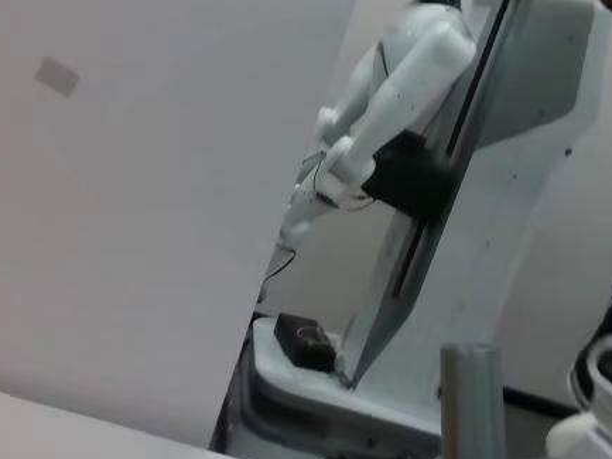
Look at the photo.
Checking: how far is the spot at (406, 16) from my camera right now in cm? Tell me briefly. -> Looks like 192.6 centimetres.
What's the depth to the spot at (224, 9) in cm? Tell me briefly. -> About 65.1 centimetres.
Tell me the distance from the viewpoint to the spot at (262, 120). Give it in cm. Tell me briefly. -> Around 67.9 centimetres.
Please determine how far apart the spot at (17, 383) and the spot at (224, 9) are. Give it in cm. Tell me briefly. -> Just about 35.6 centimetres.
